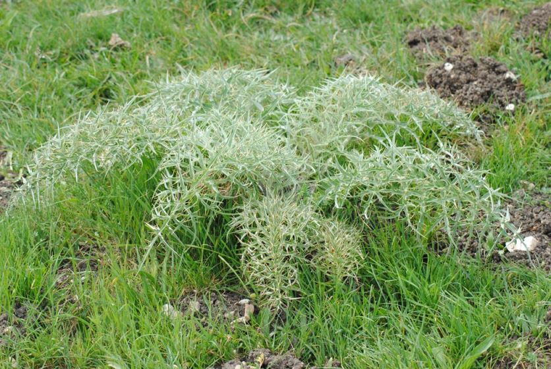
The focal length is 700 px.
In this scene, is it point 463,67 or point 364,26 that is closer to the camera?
point 463,67

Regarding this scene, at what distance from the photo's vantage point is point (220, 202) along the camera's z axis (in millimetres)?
3029

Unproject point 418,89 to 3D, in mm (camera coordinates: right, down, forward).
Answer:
(784, -523, 3846)

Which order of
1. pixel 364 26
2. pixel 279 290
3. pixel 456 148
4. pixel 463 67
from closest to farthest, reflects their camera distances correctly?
pixel 279 290 → pixel 456 148 → pixel 463 67 → pixel 364 26

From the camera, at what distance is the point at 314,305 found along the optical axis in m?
3.01

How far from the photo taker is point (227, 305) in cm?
313

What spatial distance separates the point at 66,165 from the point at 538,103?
2.77m

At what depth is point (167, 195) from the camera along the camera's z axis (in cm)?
320

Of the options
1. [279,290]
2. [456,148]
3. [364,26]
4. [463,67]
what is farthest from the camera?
[364,26]

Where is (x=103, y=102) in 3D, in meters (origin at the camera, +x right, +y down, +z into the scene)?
(-1.17, -0.55, 4.73)

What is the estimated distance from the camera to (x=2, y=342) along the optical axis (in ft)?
9.68

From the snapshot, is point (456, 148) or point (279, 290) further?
point (456, 148)

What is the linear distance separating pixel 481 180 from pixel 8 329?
214 centimetres

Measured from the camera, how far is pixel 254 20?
17.6ft

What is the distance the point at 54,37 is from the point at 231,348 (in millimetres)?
3255

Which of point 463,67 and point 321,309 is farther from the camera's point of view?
point 463,67

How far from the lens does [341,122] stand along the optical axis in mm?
3396

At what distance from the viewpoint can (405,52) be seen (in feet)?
15.6

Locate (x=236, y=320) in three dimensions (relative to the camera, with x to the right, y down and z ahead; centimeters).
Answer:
(-16, 58, 299)

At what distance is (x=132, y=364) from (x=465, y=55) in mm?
3036

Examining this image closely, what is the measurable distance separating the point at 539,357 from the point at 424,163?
925 millimetres

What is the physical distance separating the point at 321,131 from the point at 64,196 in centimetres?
136

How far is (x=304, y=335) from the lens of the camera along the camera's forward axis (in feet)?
9.55
